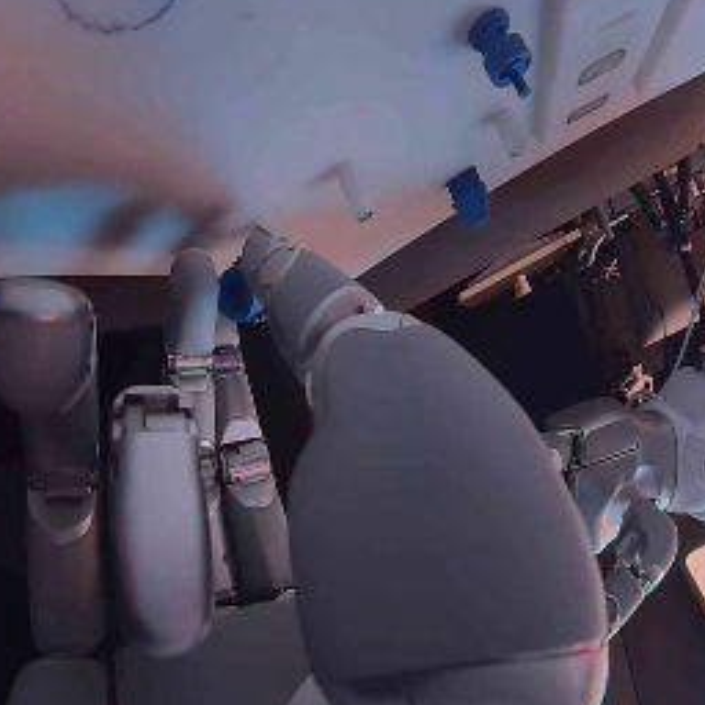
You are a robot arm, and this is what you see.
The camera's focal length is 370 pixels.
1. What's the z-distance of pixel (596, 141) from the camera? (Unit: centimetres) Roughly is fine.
25 cm from the camera.
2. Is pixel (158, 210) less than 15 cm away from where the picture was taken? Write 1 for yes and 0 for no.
1
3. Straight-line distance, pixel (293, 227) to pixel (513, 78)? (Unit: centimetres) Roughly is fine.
It's about 11 cm.
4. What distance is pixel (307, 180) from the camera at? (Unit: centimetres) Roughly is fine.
14 cm or so.
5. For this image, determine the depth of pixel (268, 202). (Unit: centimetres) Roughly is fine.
About 14 cm from the camera.
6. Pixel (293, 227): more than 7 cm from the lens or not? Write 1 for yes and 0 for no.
1
